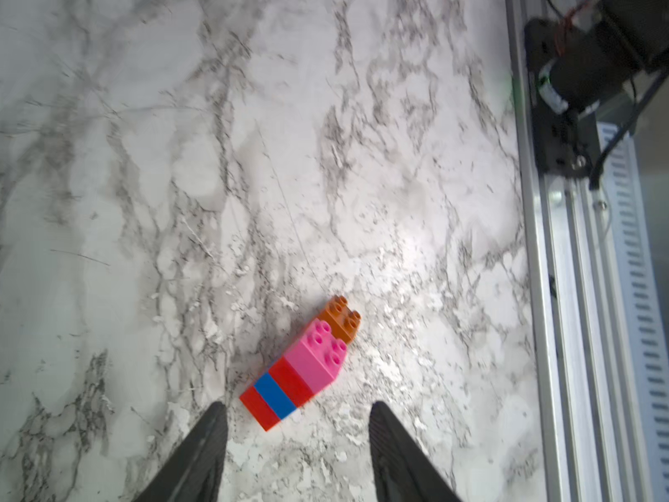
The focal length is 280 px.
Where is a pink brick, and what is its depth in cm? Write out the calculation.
Pixel: (316, 354)
Opposite edges: (301, 335), (336, 376)
Size in pixels = √((336 − 301)² + (376 − 335)²) = 54 px
Actual size ≈ 3.2 cm
Distance = focal length × actual size ÷ size in pixels = 280 × 3.2 ÷ 54 = 16.6 cm
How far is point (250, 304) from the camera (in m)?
0.24
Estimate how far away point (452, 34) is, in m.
0.34
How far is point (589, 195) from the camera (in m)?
0.31
